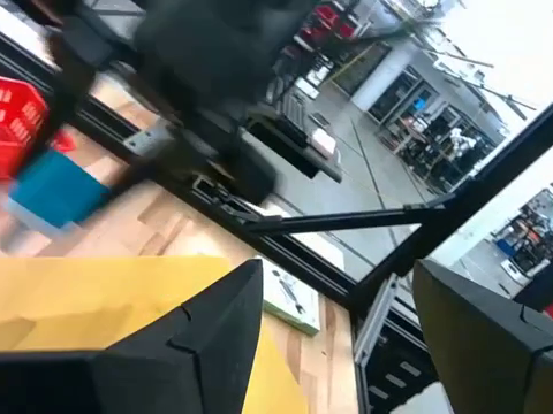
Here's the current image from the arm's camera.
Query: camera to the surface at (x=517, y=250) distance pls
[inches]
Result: Around 136.5 inches.
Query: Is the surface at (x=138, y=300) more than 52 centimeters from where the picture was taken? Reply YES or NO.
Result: NO.
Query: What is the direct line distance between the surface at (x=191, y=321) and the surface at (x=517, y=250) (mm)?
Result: roughly 4177 millimeters
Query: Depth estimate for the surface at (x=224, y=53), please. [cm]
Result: About 21.4 centimeters from the camera.
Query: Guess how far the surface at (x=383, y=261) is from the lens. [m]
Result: 0.601 meters.
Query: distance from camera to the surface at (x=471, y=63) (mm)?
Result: Approximately 3762 millimeters.
